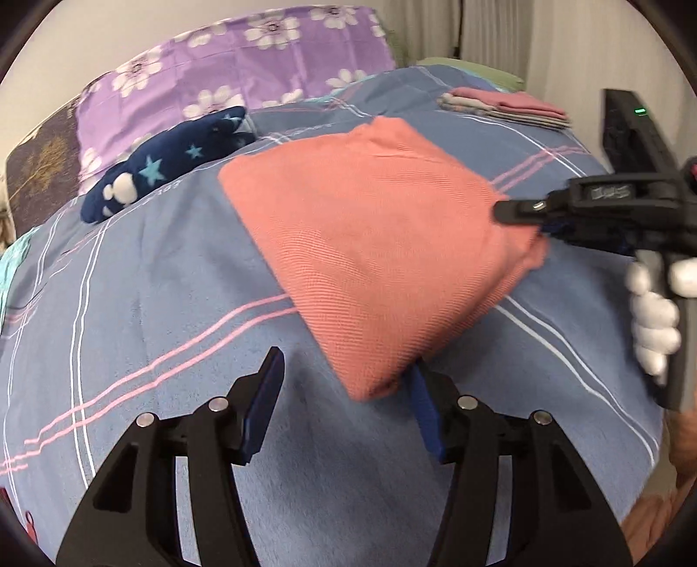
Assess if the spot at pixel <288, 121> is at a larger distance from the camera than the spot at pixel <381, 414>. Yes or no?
Yes.

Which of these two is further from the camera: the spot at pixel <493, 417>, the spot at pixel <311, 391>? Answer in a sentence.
Of the spot at pixel <493, 417> and the spot at pixel <311, 391>, the more distant from the viewpoint is the spot at pixel <311, 391>.

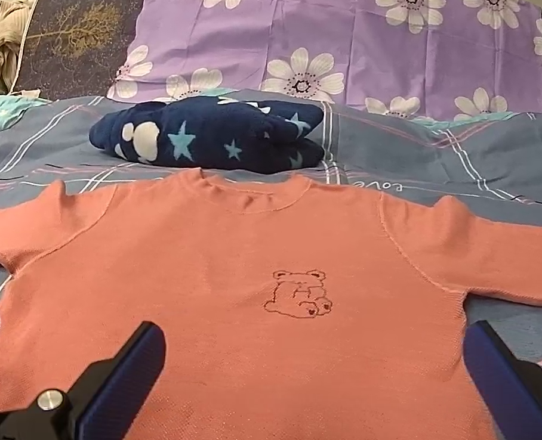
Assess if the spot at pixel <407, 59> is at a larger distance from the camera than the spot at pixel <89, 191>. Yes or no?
Yes.

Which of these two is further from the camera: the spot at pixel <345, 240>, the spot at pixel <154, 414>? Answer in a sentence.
Of the spot at pixel <345, 240> and the spot at pixel <154, 414>, the more distant from the viewpoint is the spot at pixel <345, 240>.

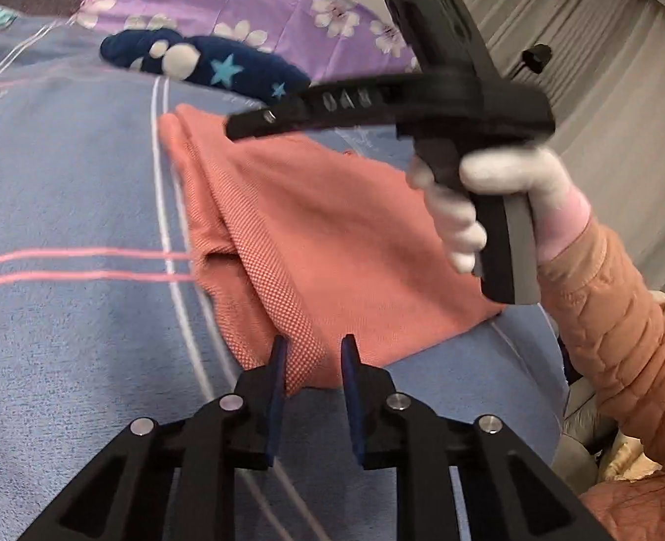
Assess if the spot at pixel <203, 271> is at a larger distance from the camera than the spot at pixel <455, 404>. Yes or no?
No.

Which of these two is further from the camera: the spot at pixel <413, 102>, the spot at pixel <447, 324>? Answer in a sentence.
Of the spot at pixel <413, 102> and the spot at pixel <447, 324>, the more distant from the viewpoint is the spot at pixel <447, 324>.

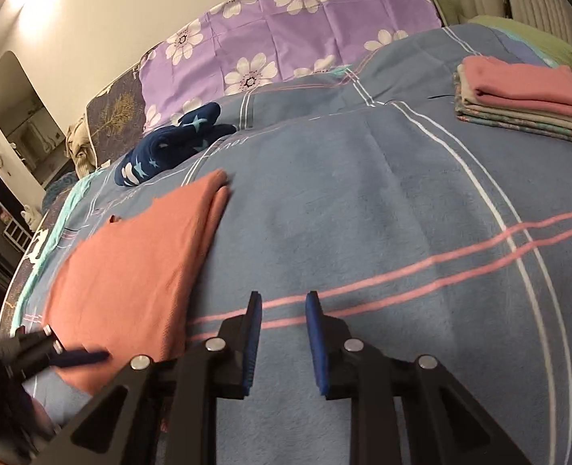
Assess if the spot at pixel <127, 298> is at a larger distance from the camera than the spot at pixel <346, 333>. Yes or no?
Yes.

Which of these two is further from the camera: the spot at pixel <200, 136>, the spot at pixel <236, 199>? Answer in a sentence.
Of the spot at pixel <200, 136> and the spot at pixel <236, 199>, the more distant from the viewpoint is the spot at pixel <200, 136>.

